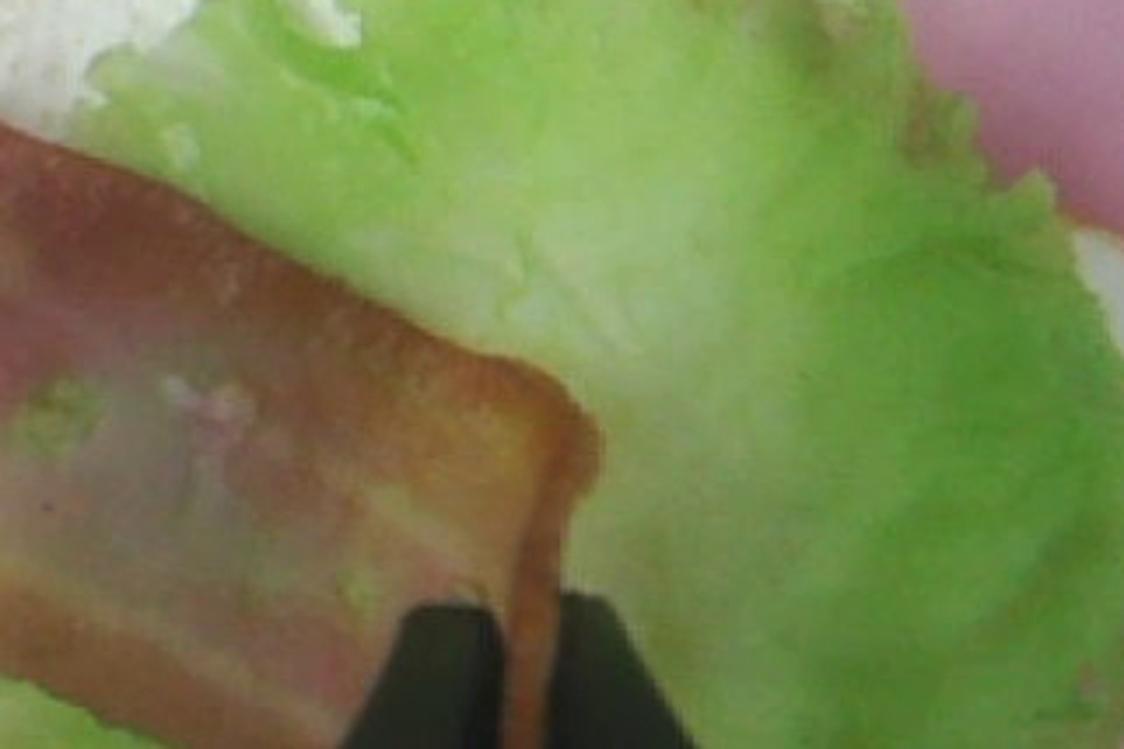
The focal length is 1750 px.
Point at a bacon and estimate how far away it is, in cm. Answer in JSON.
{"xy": [33, 414], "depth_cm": 14.6}
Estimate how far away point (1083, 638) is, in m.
0.164
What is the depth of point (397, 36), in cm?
15.8
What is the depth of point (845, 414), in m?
0.162
